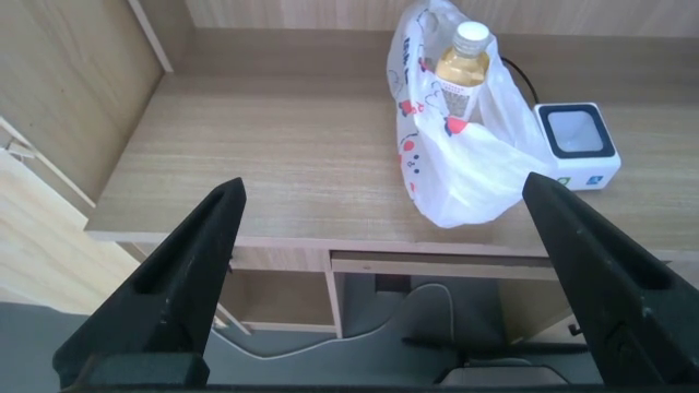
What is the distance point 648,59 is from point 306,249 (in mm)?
696

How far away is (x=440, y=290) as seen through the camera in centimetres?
110.4

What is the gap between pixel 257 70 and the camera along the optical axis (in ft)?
2.07

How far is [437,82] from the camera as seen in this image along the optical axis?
1.417 feet

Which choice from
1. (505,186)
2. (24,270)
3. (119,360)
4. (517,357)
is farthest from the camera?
(517,357)

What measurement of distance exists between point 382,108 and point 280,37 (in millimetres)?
266

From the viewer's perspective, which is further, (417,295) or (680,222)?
(417,295)

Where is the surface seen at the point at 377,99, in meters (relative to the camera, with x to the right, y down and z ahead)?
(0.051, -0.165, 0.587)

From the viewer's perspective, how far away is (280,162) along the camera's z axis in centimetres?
51.5

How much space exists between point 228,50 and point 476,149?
51.2 cm

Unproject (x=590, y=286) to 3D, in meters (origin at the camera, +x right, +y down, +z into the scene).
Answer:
(0.062, 0.021, 0.091)

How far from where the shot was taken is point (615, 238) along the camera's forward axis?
0.09 metres

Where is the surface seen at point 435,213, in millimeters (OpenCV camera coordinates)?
(100, 13, 407)

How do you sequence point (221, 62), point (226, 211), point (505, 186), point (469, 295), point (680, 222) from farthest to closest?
point (469, 295)
point (221, 62)
point (680, 222)
point (505, 186)
point (226, 211)

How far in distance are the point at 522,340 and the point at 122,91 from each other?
39.96 inches

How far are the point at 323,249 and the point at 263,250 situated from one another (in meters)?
0.08

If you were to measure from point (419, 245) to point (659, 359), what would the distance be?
37.9 cm

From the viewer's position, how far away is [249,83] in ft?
2.00

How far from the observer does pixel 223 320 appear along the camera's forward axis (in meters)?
1.00

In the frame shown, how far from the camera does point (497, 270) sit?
52.9cm

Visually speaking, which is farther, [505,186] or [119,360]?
[505,186]

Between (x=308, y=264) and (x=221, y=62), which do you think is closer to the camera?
(x=308, y=264)

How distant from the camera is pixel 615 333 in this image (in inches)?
3.25
